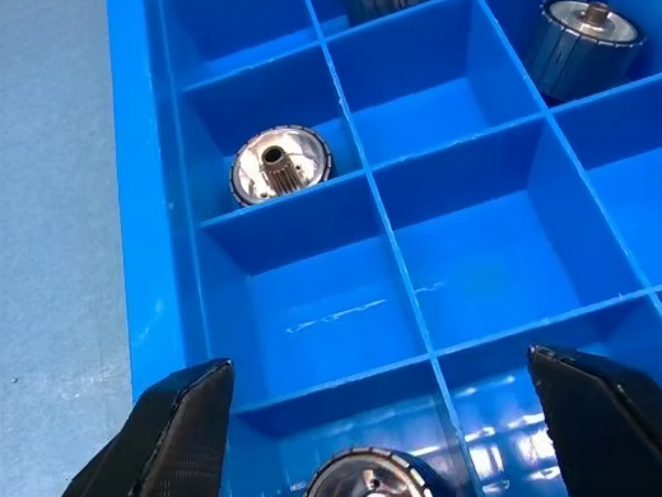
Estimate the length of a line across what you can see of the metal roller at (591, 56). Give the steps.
Real span ≈ 3.2 cm
Opposite edges: (532, 38), (628, 68)
Span in the image = √((628 - 532)² + (68 - 38)²) = 101 px
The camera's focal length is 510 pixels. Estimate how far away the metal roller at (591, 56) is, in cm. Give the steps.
Distance = focal length · real span / span in the image = 510 · 3.2 / 101 = 16.2 cm
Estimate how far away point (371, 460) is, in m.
0.119
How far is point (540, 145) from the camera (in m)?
0.150
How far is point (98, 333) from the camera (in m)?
0.191
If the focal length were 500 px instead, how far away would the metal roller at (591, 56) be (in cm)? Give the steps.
Distance = focal length · real span / span in the image = 500 · 3.2 / 101 = 15.8 cm
